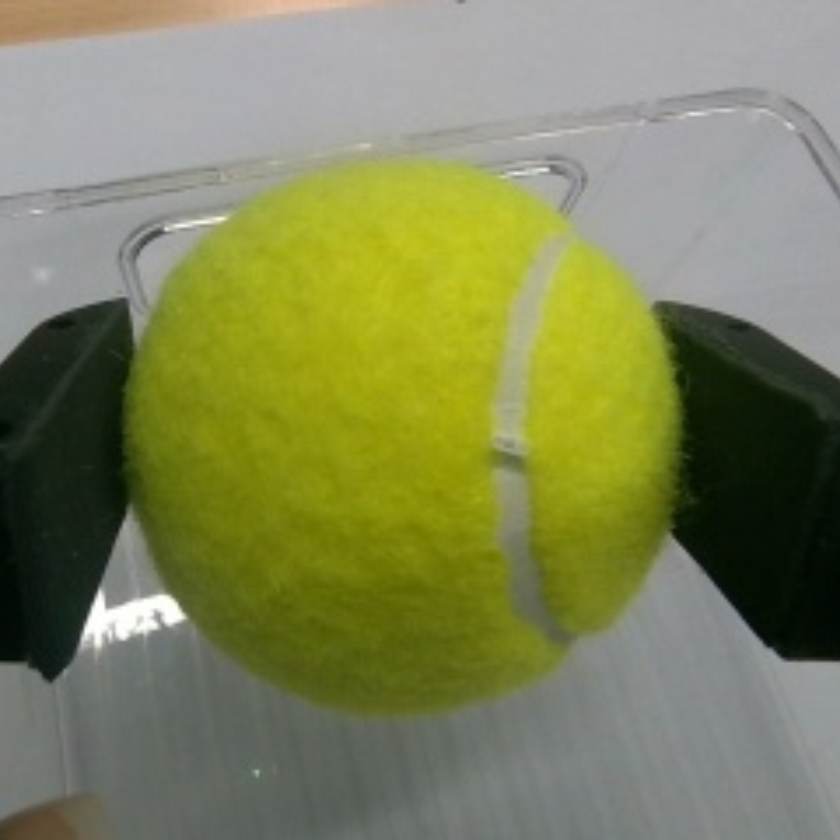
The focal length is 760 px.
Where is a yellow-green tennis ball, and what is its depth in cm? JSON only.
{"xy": [404, 400], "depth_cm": 7.7}
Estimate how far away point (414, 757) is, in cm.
14.6
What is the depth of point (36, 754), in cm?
14.3
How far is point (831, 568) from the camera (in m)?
0.080
